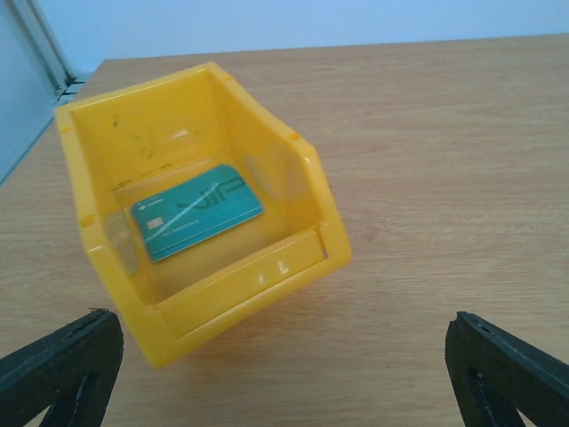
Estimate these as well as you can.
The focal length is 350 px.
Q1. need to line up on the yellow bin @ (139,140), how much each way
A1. Move 0.113 m left and 0.005 m up to align with the yellow bin.

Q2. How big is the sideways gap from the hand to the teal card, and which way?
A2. For the teal card: 0.067 m left.

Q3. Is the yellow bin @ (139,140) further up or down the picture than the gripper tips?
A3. In the picture, the yellow bin @ (139,140) appears further up.

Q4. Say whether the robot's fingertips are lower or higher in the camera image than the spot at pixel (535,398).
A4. In the camera image, the robot's fingertips appear higher than the spot at pixel (535,398).

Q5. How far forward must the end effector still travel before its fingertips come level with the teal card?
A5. The teal card is 0.165 m ahead.

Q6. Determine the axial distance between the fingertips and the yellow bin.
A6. 0.191 m from the fingertips.

